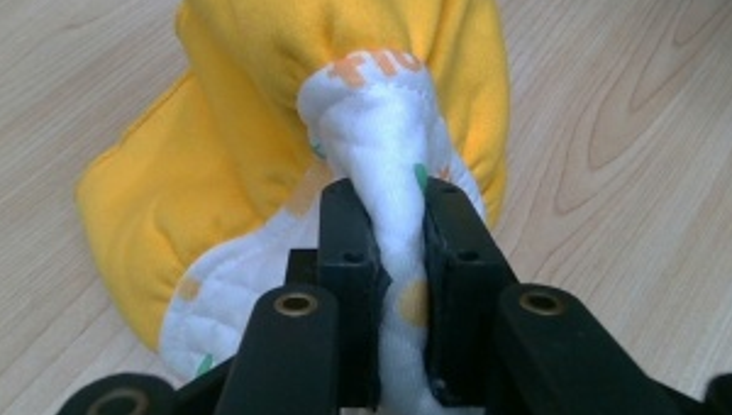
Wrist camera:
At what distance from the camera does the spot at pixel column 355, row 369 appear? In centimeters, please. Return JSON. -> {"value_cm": 8.3}
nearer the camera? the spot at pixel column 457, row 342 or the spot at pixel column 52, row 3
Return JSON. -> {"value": "spot at pixel column 457, row 342"}
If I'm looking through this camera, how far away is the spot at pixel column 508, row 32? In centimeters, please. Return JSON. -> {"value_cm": 26.0}
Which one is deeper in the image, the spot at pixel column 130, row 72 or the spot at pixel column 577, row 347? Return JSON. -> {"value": "spot at pixel column 130, row 72"}
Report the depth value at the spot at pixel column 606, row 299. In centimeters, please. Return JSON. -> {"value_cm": 22.0}
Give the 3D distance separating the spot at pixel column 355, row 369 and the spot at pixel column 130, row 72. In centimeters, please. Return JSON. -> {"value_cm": 19.9}
